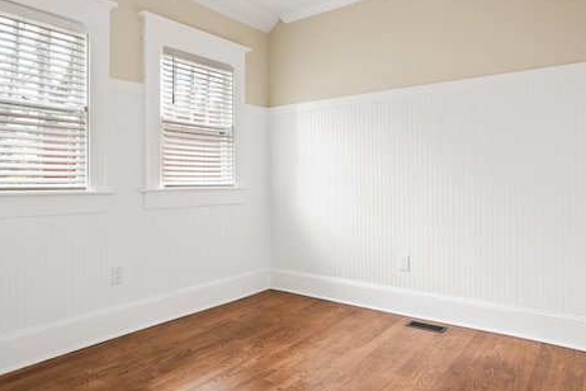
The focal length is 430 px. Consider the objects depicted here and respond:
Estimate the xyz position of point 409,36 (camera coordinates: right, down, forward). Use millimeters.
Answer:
(959, -1315, 3492)

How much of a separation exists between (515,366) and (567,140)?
1.47m

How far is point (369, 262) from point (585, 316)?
1576 mm

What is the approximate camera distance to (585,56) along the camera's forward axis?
8.94 ft

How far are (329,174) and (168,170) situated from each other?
143 centimetres

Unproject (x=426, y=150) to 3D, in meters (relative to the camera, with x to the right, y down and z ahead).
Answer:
(1.06, -0.36, 3.38)

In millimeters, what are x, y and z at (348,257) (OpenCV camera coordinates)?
(498, 552, 3882)

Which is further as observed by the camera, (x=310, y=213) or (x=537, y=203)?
(x=310, y=213)

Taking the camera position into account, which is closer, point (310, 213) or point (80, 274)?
point (80, 274)

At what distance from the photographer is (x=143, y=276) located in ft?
10.8

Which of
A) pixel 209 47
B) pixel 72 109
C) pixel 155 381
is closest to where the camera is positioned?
pixel 155 381

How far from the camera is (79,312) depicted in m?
2.89

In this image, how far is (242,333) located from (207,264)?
0.83 metres

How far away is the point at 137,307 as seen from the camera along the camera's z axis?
3244 mm

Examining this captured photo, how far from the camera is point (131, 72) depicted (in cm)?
318

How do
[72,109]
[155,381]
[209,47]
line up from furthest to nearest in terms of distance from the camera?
[209,47] > [72,109] > [155,381]

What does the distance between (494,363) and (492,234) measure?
922 mm

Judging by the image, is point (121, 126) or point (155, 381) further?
point (121, 126)

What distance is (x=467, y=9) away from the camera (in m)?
3.19

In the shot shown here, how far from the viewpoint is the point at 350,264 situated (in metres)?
3.87

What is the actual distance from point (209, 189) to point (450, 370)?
2331 millimetres

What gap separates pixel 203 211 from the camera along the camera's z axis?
375 centimetres

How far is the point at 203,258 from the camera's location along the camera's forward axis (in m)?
3.75
